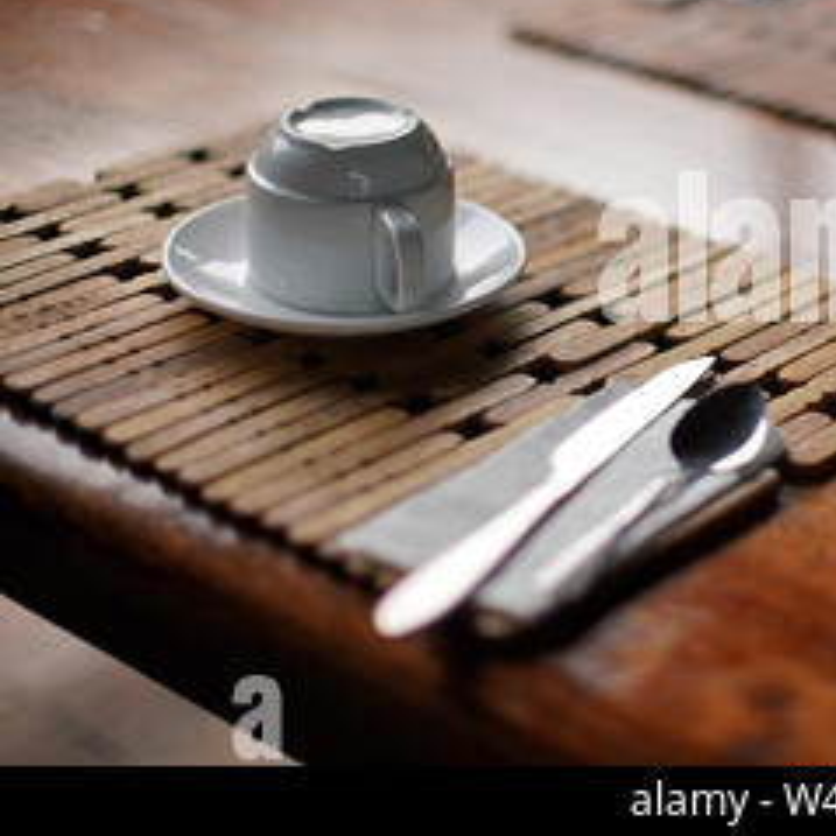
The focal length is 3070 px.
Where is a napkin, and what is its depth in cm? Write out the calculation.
Position in the image: (564, 522)
Endpoints: (344, 550), (771, 470)
Size in the image = sqrt((771 - 344)^2 + (550 - 470)^2) = 434 px
True size ≈ 16.2 cm
Depth = focal length * true size / size in the image = 3070 * 16.2 / 434 = 114.6 cm
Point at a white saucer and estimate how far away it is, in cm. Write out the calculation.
Position in the image: (232, 299)
Endpoints: (166, 271), (515, 274)
Size in the image = sqrt((515 - 166)^2 + (274 - 271)^2) = 349 px
True size ≈ 14.9 cm
Depth = focal length * true size / size in the image = 3070 * 14.9 / 349 = 131.1 cm
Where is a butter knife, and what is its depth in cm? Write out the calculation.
Position in the image: (529, 508)
Endpoints: (383, 634), (711, 358)
Size in the image = sqrt((711 - 383)^2 + (634 - 358)^2) = 429 px
True size ≈ 15.4 cm
Depth = focal length * true size / size in the image = 3070 * 15.4 / 429 = 110.2 cm
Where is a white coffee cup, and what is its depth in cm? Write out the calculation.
Position in the image: (351, 208)
Endpoints: (320, 99), (376, 313)
Size in the image = sqrt((376 - 320)^2 + (313 - 99)^2) = 221 px
True size ≈ 9.0 cm
Depth = focal length * true size / size in the image = 3070 * 9.0 / 221 = 125.0 cm
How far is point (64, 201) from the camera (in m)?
1.38
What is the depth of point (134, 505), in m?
1.14
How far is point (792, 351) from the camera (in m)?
1.29
